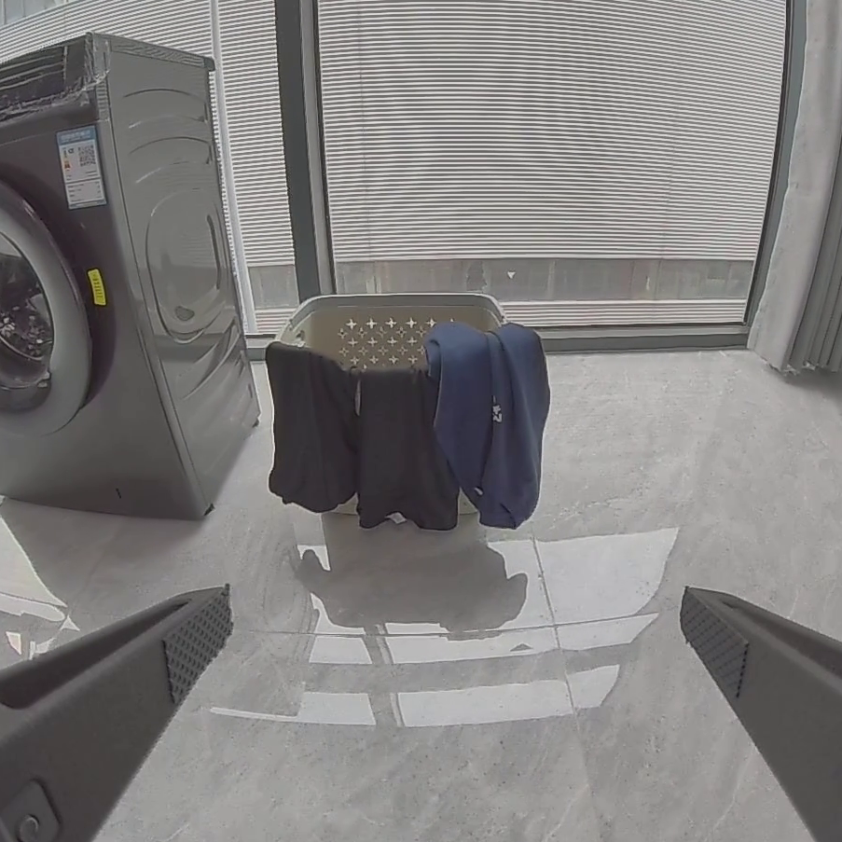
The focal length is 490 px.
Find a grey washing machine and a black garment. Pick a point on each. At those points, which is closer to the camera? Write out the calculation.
Grey washing machine: at (47, 194), depth ≈ 55.8 cm
Black garment: at (407, 477), depth ≈ 75.6 cm
Compare the depths: 55.8 < 75.6
Closer: grey washing machine
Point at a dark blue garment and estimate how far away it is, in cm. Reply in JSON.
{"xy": [488, 373], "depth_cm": 69.3}
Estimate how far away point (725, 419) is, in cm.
113.4
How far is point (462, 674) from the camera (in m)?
0.592
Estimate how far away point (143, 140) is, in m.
0.633
